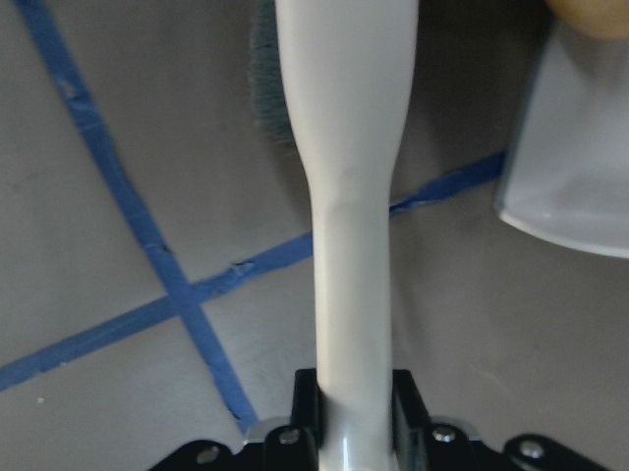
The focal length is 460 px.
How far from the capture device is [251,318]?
0.673 ft

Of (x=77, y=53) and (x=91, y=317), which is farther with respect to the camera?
(x=91, y=317)

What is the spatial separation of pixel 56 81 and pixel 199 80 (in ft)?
0.17

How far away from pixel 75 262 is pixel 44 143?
4.9 cm

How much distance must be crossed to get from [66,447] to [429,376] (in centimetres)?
17.6

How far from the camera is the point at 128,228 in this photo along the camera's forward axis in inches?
7.44

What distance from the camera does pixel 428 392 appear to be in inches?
8.71

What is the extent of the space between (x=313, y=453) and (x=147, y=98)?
13.9 cm

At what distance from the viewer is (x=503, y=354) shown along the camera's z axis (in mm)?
217

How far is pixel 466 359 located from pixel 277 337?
0.09m

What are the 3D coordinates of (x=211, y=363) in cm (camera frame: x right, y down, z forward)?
(-5.0, 5.8, 21.0)

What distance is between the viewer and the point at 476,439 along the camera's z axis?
110 millimetres

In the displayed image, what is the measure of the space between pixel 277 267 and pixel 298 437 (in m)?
0.10

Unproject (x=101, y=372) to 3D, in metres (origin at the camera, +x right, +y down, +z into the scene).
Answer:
(-0.099, 0.061, 0.207)

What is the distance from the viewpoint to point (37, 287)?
0.19 m

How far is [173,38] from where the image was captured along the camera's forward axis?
0.550 ft

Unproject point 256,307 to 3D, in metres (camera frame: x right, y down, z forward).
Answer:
(-0.029, 0.032, 0.204)

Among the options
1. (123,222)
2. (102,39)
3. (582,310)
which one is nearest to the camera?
(102,39)

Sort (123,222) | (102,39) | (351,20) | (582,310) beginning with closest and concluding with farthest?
(351,20), (102,39), (123,222), (582,310)

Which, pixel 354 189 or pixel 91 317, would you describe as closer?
pixel 354 189

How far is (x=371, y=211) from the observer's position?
0.14 m

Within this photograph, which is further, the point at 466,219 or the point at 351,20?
the point at 466,219

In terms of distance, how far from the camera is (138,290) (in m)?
0.20
